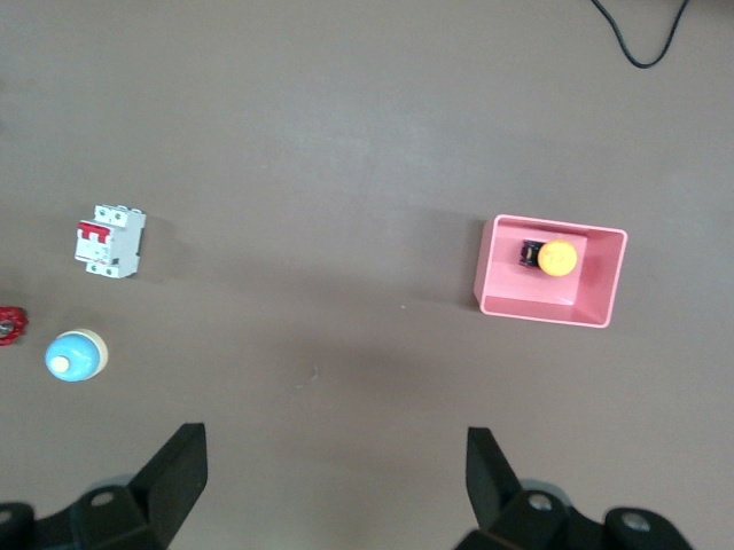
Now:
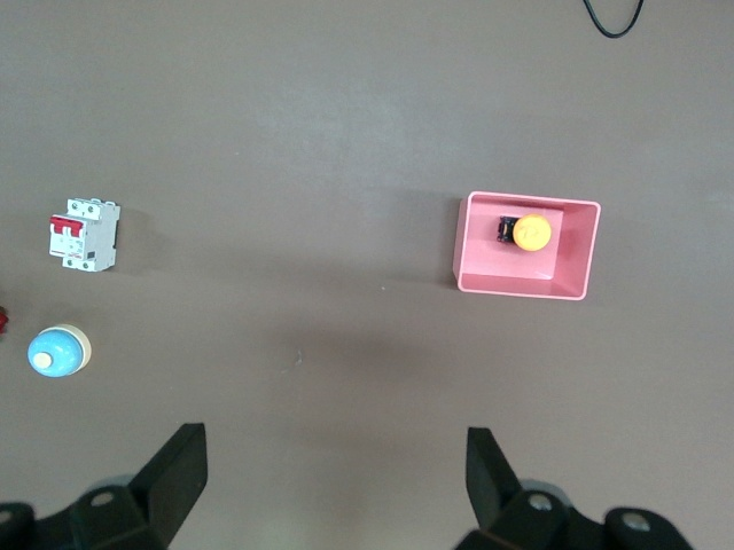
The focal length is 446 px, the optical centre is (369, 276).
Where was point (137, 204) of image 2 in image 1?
[162, 213]
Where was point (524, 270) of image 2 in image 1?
[547, 295]
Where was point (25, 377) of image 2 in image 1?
[41, 380]
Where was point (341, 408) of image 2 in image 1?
[354, 426]
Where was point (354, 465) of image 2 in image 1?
[365, 485]
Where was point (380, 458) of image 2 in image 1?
[391, 480]
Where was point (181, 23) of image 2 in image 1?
[217, 38]
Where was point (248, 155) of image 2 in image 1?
[275, 169]
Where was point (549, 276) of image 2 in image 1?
[572, 302]
